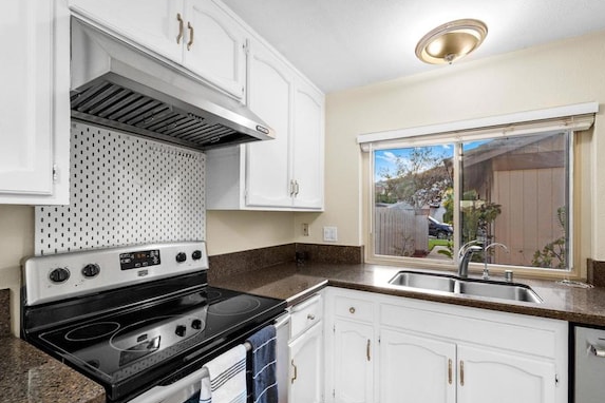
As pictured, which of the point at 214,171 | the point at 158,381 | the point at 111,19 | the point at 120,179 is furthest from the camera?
the point at 214,171

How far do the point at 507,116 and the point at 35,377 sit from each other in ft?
8.11

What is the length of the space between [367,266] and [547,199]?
1255 millimetres

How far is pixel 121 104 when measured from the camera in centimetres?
110

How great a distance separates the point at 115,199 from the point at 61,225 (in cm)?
22

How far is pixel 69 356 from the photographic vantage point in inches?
33.2

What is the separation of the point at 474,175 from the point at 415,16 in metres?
1.14

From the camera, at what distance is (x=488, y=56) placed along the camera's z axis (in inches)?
75.1

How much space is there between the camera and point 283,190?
74.4 inches

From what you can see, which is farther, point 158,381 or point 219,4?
point 219,4

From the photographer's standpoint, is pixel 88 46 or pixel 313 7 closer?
pixel 88 46

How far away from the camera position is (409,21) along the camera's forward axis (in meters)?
1.55

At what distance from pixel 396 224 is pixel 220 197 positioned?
1396 mm

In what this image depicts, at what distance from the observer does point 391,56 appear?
1907mm

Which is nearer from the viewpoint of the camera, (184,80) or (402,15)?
(184,80)

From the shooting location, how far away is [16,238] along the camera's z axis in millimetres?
1052

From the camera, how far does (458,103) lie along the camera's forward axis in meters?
2.00

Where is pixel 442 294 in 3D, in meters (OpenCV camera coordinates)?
(0.73, 0.48, 1.46)

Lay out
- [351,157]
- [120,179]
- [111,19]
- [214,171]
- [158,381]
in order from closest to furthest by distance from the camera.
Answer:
[158,381] → [111,19] → [120,179] → [214,171] → [351,157]

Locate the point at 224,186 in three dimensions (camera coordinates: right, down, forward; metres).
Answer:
(-0.43, -0.08, 1.64)

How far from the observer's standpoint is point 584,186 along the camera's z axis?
1.70 m

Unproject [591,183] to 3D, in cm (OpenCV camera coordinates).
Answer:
(172, -11, 167)

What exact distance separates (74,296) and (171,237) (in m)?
0.49
